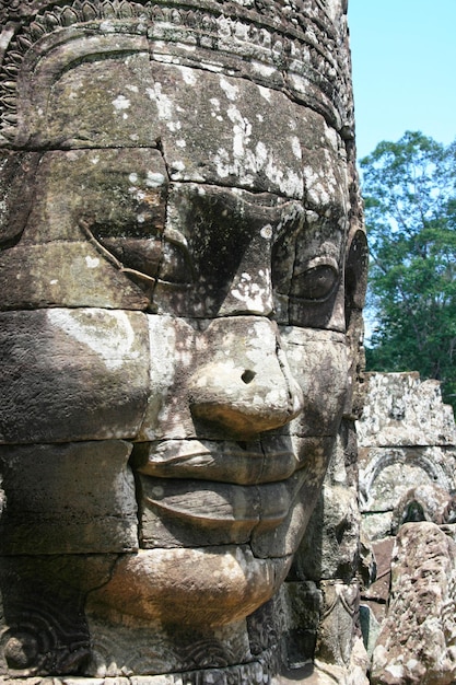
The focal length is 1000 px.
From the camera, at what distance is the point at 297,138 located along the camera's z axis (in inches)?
166

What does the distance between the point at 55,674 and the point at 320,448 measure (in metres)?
1.47

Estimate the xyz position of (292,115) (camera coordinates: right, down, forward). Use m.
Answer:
(0.27, -0.96, 4.21)

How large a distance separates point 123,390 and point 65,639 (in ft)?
3.30

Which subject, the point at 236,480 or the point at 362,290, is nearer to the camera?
the point at 236,480

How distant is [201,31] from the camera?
3971 millimetres

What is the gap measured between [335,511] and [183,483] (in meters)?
1.27

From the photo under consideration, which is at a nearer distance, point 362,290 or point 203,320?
point 203,320

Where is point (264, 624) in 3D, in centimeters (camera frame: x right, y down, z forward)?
(16, 123, 435)

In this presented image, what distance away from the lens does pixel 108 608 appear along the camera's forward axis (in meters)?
3.92

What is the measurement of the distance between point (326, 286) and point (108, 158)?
117 centimetres

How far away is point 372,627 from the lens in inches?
214

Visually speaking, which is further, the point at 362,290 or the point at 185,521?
the point at 362,290

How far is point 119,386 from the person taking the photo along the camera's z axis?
3.70 m

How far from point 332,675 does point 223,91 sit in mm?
2695

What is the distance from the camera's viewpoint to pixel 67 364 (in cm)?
366

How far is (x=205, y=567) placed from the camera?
382cm

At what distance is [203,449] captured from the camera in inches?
150

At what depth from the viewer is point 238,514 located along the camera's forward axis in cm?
390

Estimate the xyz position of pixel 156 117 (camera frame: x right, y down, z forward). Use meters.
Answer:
(-0.28, -0.87, 3.85)

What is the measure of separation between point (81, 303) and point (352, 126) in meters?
1.85
